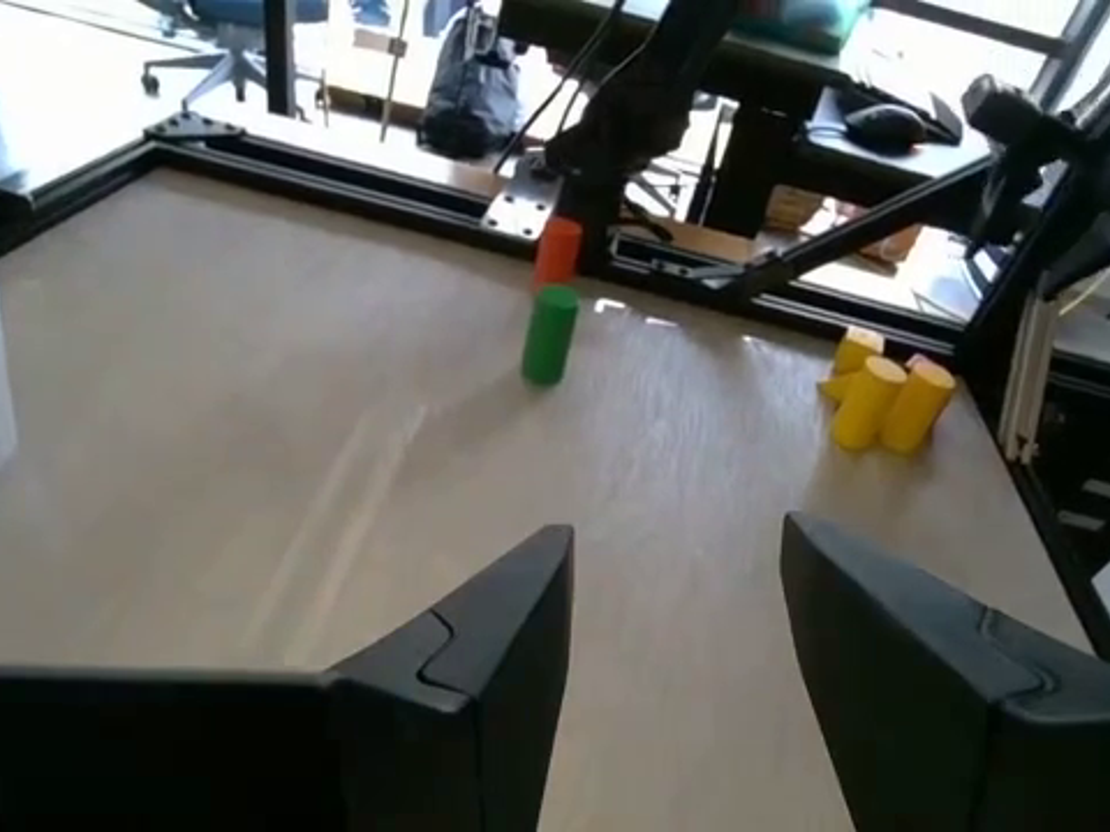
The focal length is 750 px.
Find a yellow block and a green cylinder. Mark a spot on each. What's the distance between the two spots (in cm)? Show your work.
Yellow block: at (875, 384), depth: about 50.5 cm
Green cylinder: at (558, 301), depth: about 48.1 cm
Difference in the image plane: about 21.9 cm
Depth difference = 50.5 - 48.1 = 2.4 cm
Total distance = sqrt(difference in the image plane^2 + depth difference^2) = sqrt(21.9^2 + 2.4^2) = 22.0 cm
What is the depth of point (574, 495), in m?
0.43
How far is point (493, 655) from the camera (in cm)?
6.3
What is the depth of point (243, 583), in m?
0.34
